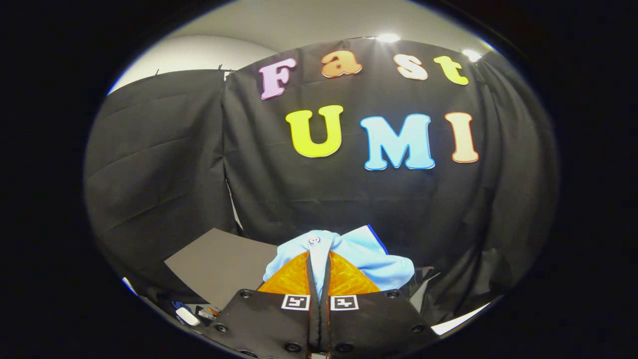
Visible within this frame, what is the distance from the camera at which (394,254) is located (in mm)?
869

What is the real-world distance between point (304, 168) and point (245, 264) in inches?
25.59

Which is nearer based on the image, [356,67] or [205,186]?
[356,67]

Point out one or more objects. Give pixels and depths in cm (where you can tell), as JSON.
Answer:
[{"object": "light blue garment", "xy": [364, 259]}, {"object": "grey flat panel", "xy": [219, 264], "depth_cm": 34.8}]

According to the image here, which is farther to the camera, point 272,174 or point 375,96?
point 272,174

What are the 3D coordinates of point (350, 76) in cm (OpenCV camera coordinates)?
(14.0, -66.3, 66.3)

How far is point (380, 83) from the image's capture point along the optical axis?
2.029ft

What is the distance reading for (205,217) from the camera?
824 mm

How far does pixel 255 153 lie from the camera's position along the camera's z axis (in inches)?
35.91

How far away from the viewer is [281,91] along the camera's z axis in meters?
0.797

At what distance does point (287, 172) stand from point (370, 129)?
1.723 feet

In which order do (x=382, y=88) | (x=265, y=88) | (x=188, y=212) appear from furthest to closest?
(x=265, y=88) > (x=188, y=212) > (x=382, y=88)

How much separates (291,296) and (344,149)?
2.638 ft

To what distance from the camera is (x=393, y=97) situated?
62.4 centimetres

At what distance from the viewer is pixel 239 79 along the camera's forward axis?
80.8 cm

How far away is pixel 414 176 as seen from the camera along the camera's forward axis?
2.321 ft

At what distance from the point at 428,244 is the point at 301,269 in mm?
987

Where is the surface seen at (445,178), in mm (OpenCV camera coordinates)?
(608, -44, 649)
